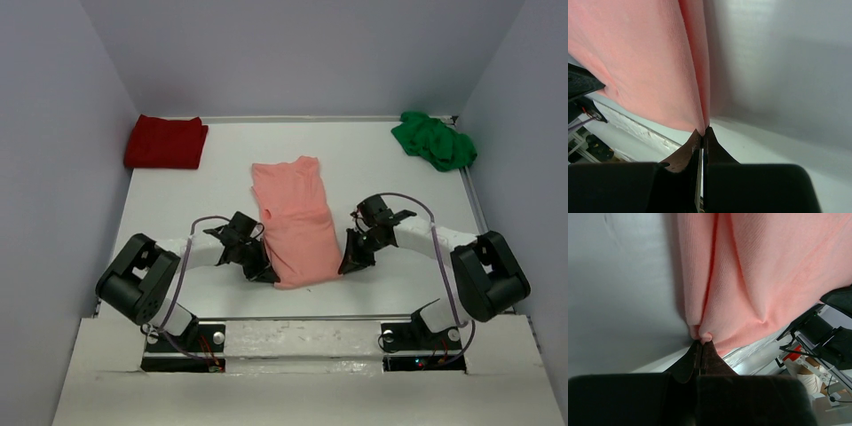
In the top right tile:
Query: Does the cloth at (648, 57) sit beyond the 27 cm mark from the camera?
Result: No
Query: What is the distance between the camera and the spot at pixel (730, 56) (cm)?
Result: 10.3
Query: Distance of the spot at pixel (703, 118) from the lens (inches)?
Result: 4.7
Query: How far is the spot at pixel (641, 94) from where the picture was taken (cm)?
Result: 17.1
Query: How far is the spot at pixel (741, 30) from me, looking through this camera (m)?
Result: 0.088
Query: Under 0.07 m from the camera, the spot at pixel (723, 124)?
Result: No
